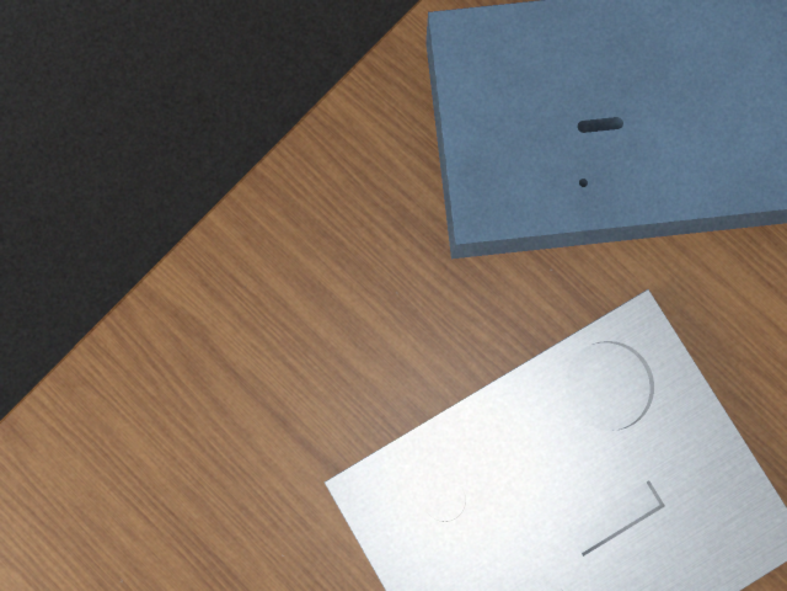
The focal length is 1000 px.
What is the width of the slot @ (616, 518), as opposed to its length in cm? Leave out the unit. 1.6
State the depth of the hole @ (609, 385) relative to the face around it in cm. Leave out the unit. 1.0
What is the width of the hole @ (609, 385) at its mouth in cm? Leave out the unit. 4.9
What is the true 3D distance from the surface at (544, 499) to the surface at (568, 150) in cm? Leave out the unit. 18.6
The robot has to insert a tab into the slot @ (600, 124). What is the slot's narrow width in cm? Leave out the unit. 0.7
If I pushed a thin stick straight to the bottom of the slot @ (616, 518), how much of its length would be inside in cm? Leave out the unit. 1.1
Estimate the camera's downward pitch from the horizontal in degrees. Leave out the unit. 82
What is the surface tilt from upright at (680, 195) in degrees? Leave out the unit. 90
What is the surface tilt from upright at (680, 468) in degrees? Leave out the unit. 90
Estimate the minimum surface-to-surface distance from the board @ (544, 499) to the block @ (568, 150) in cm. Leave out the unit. 3.1
